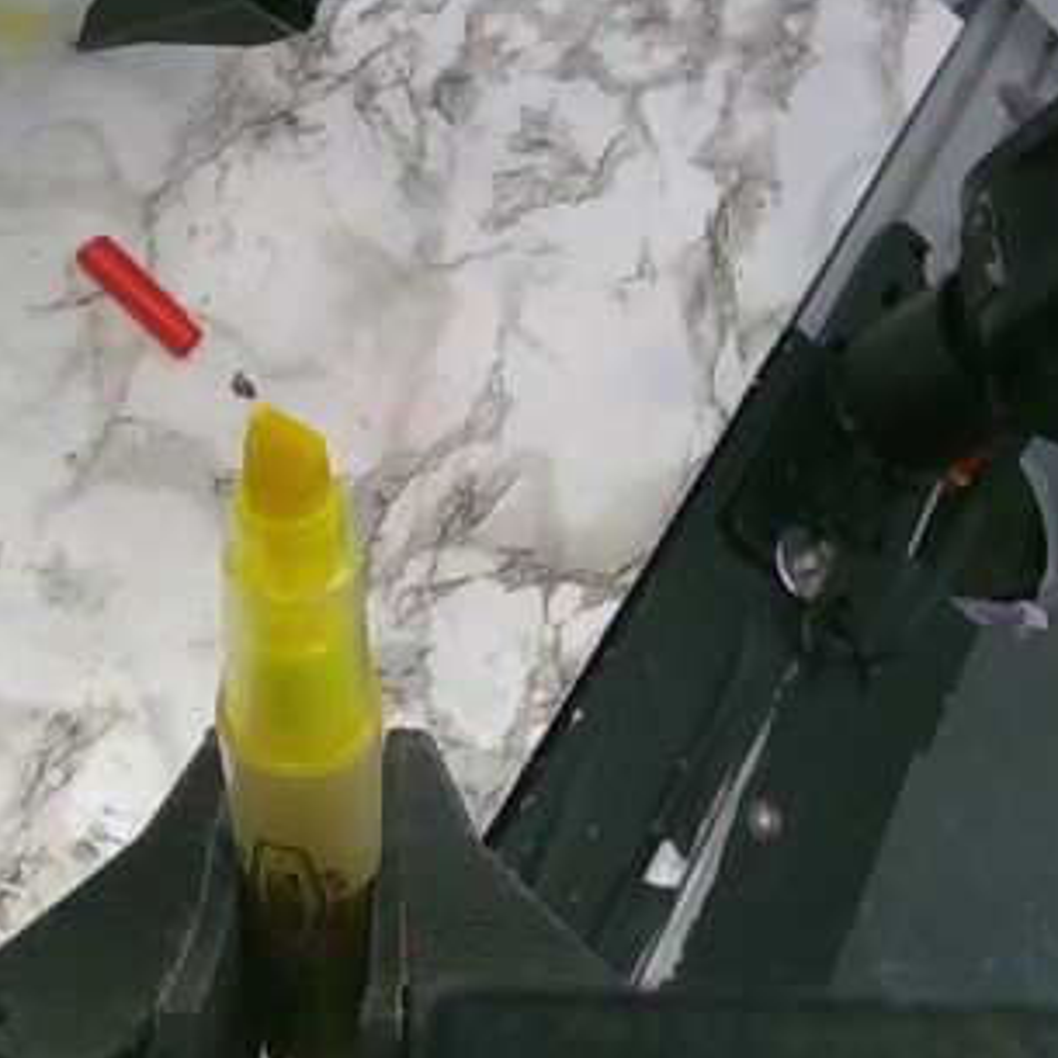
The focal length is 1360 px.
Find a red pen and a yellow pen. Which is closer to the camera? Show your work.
Red pen: at (109, 265), depth ≈ 39.6 cm
Yellow pen: at (300, 692), depth ≈ 8.5 cm
Compare the depths: 8.5 < 39.6
Closer: yellow pen
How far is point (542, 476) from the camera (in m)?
0.46
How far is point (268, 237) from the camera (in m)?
0.44
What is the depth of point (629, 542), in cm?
46.4
